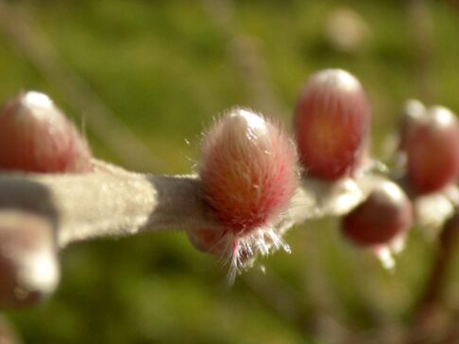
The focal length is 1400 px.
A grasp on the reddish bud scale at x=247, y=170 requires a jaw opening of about 0.9 cm.
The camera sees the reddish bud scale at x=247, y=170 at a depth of 12.6 cm.
